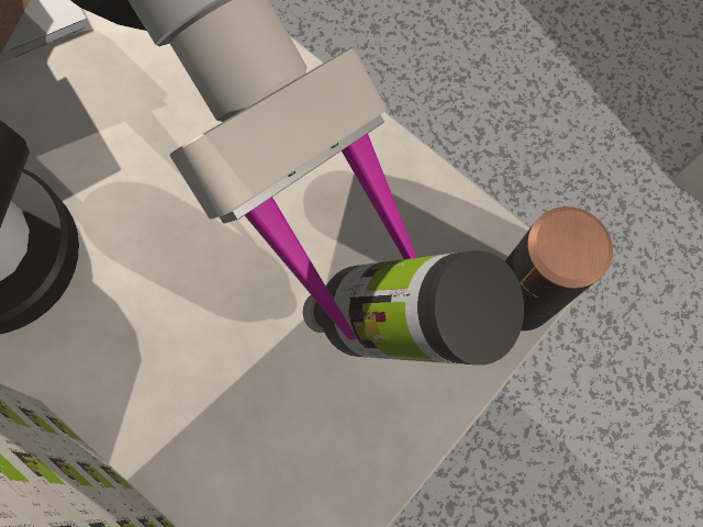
Question: what is distance of the can near (x=559, y=261) to the camera
Give it in cm. Round it.
Answer: 48

Question: what is distance of the bottle near (x=425, y=309) to the camera
Give it in cm. Round it.
Answer: 40

Question: what is distance of the surface at (x=215, y=525) to the camera
Give it in cm. Round it.
Answer: 55

Question: what is distance of the surface at (x=354, y=280) to the camera
Give it in cm. Round it.
Answer: 48

Question: what is distance of the surface at (x=491, y=315) to the camera
Give it in cm. Round it.
Answer: 41

Question: what is distance of the surface at (x=374, y=21) to the camera
Give it in cm. Round it.
Answer: 170

